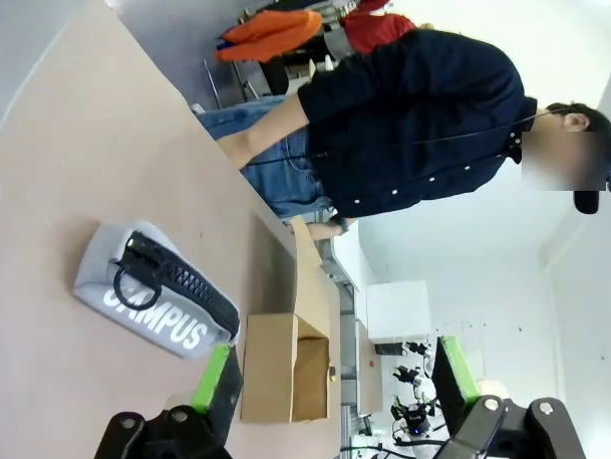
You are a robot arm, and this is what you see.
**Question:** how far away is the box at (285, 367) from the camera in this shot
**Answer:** 21.8 inches, roughly.

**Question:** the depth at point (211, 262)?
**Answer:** 20.6 inches.

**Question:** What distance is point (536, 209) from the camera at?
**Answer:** Around 102.0 inches.

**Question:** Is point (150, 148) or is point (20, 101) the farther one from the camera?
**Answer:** That's point (150, 148).

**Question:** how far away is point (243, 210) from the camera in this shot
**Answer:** It's 25.5 inches away.

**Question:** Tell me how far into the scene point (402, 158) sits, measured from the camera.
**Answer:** Approximately 29.8 inches.

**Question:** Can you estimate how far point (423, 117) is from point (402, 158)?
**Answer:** Around 4.0 inches.

